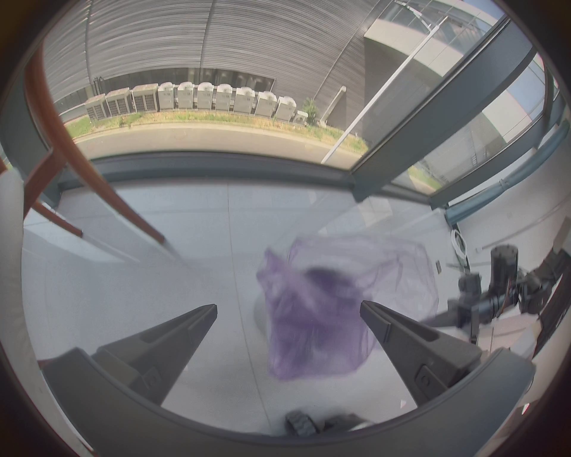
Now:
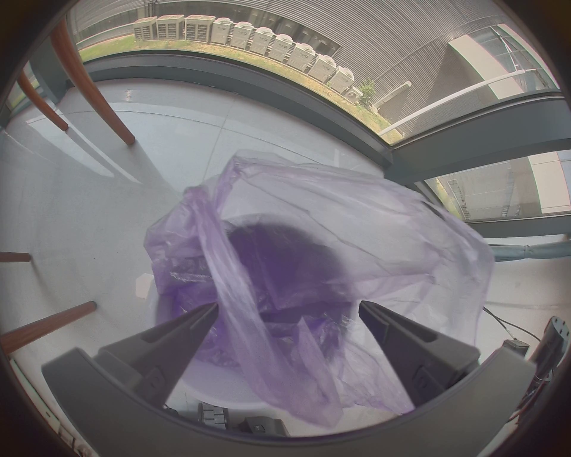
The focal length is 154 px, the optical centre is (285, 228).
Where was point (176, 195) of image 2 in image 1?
[218, 271]
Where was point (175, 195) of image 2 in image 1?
[217, 272]
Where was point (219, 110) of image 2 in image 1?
[220, 196]
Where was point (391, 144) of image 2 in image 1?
[349, 168]
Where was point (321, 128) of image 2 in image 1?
[295, 181]
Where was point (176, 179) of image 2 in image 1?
[212, 259]
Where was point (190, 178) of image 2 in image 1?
[222, 255]
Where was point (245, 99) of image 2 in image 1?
[235, 180]
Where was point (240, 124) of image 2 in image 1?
[240, 203]
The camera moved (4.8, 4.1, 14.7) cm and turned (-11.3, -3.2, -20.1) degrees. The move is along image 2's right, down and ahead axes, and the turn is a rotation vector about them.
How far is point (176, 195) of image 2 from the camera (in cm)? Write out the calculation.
Same point in image 1: (218, 271)
Lens distortion: too large to triangulate
Depth by eye ≈ 29.1 cm
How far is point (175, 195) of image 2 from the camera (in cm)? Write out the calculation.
Same point in image 1: (217, 272)
Lens distortion: too large to triangulate
Depth by eye ≈ 29.0 cm
